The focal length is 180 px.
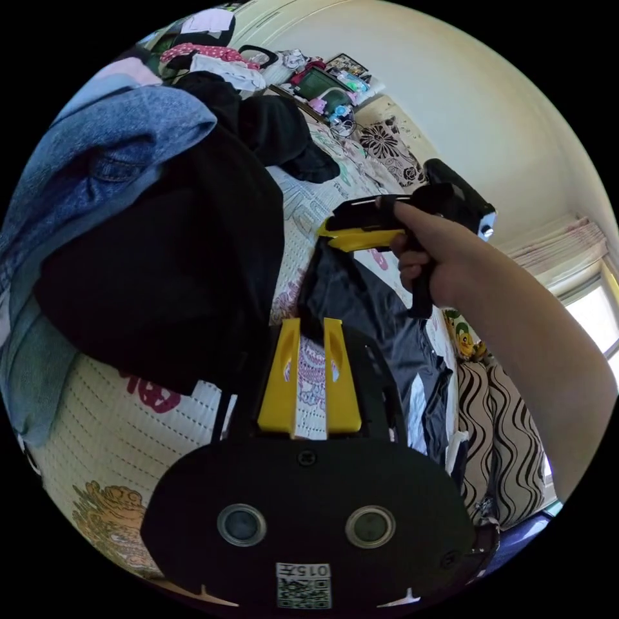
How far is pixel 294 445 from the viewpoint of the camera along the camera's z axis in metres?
0.049

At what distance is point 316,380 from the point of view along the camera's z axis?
16.0 cm

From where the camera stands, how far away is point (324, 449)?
0.157ft
